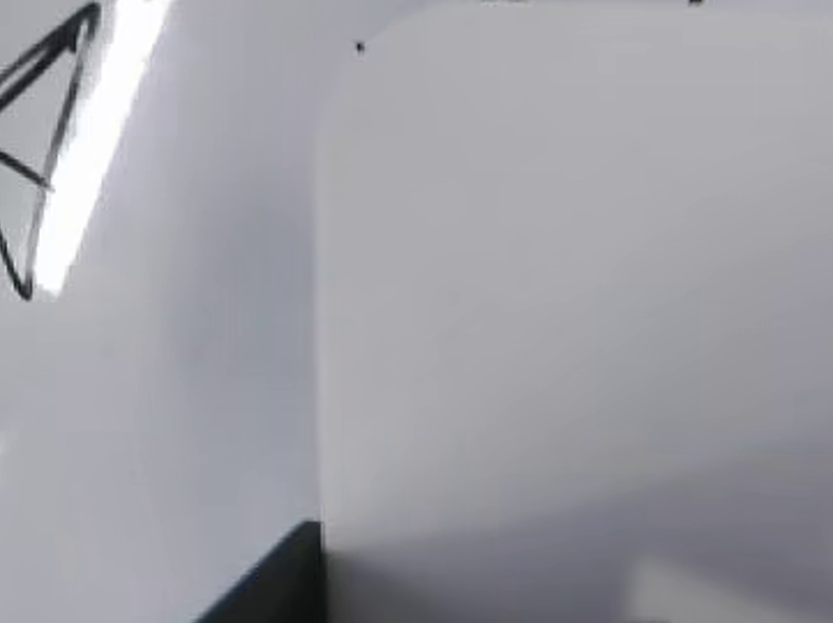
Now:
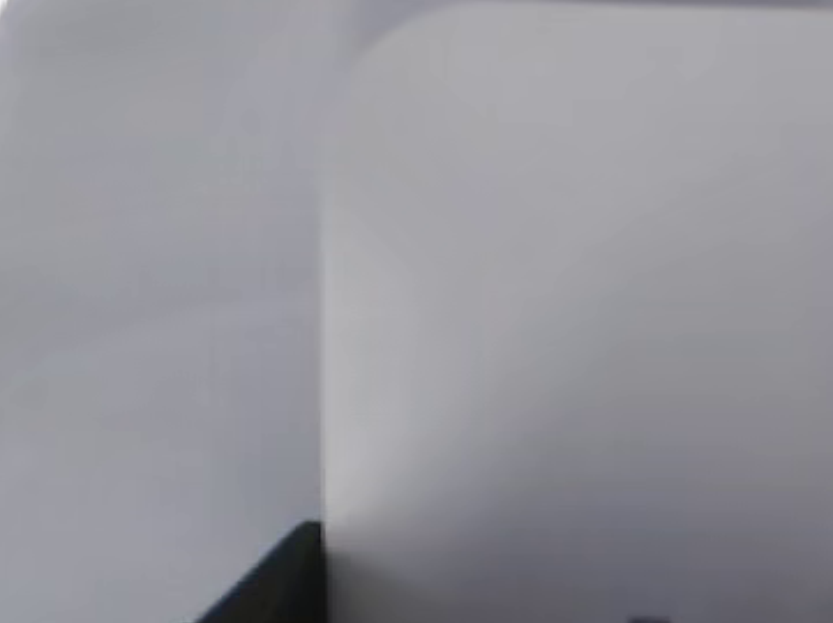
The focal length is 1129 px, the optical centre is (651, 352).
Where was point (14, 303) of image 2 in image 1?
out of view
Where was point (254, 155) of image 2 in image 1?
out of view
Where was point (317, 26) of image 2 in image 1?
out of view
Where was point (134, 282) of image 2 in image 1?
out of view
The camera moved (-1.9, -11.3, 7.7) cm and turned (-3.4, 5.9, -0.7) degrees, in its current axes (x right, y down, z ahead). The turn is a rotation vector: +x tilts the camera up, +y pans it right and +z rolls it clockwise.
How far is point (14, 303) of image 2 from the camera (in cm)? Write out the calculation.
Same point in image 1: out of view, so can't triangulate
Depth ≈ 13.5 cm
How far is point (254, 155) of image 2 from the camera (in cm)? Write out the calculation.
Same point in image 1: out of view, so can't triangulate
Depth ≈ 12.9 cm
